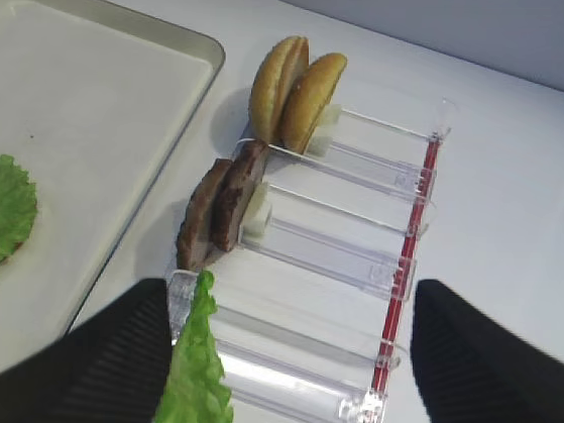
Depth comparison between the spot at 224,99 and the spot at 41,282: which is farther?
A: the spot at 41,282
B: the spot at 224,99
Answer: B
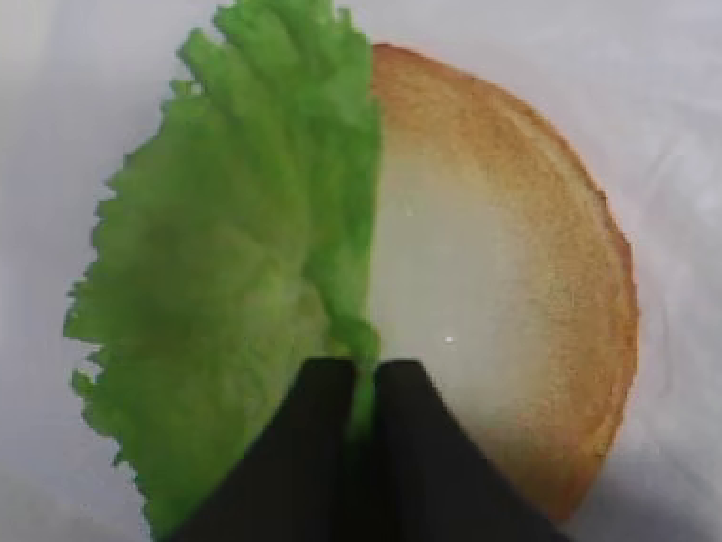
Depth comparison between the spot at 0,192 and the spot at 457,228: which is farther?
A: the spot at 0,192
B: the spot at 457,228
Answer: A
